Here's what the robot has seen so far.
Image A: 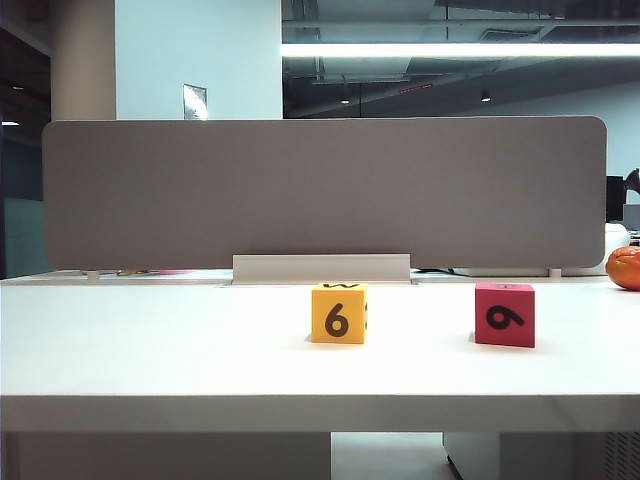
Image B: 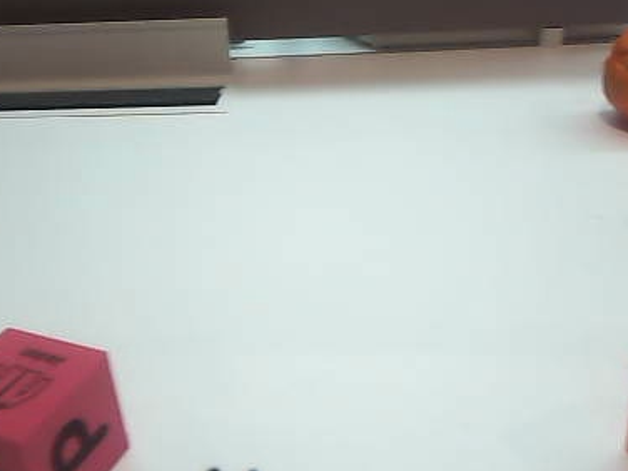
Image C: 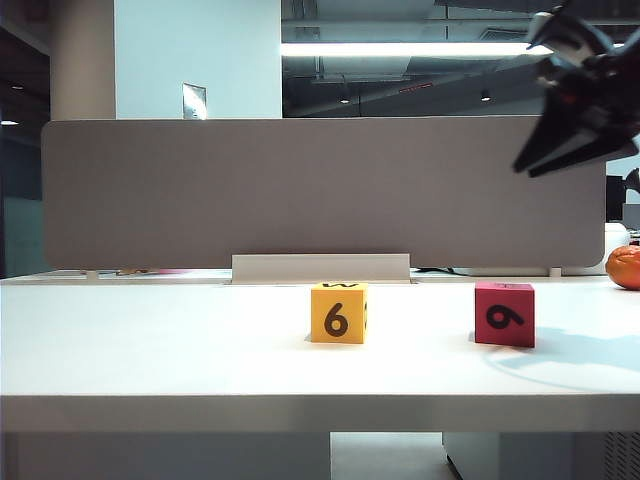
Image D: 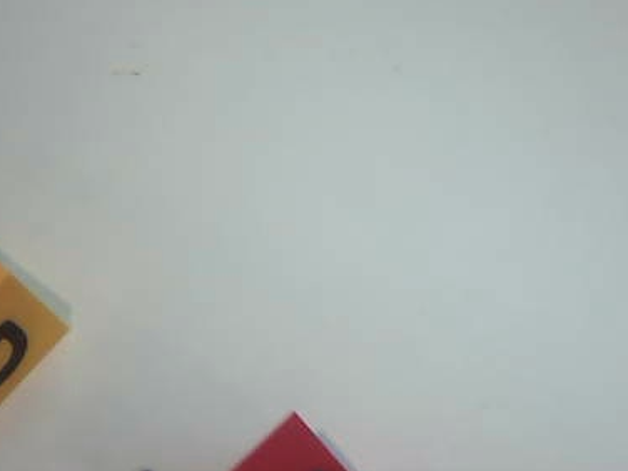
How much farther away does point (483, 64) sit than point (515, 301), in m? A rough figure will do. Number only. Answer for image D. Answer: 0.06
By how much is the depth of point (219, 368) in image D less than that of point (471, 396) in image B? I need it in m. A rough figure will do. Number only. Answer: 0.05
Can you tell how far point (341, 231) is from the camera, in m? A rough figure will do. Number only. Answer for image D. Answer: 0.31
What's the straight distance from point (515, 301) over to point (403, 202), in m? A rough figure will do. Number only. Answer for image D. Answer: 0.06
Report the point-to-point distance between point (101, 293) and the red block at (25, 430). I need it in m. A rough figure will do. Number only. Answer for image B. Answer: 0.17
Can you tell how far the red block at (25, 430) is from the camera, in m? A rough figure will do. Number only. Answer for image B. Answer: 0.26
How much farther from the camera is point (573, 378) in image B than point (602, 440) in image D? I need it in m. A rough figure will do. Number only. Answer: 0.09
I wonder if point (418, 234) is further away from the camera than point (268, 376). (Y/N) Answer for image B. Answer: Y
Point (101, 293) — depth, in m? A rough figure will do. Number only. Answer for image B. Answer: 0.43
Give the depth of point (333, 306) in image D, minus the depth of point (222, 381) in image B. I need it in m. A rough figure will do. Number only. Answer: -0.07
